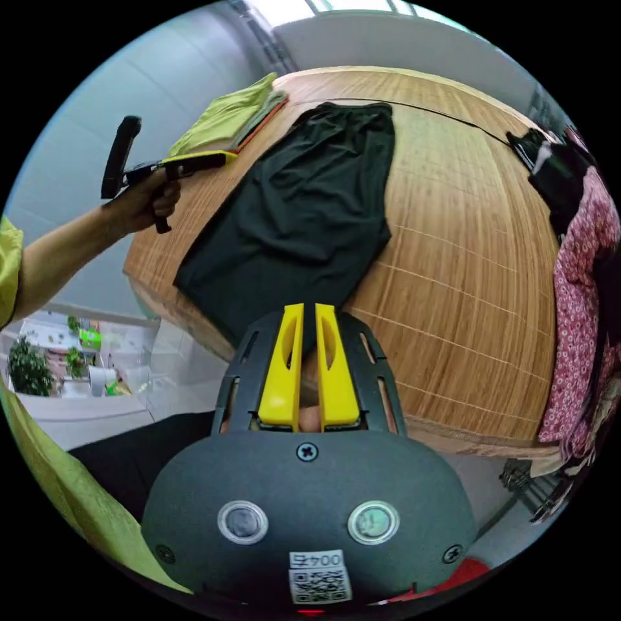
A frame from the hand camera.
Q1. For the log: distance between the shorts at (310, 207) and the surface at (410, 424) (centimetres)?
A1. Around 31.4 centimetres, point to point.

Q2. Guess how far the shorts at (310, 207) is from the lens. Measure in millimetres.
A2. 240 millimetres, roughly.

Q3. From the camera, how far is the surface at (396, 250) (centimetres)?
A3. Approximately 20.1 centimetres.

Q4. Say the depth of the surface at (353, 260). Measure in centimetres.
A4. Depth: 21.1 centimetres.

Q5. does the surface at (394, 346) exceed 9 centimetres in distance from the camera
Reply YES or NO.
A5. YES

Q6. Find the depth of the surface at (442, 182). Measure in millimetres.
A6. The surface at (442, 182) sits about 195 millimetres away.

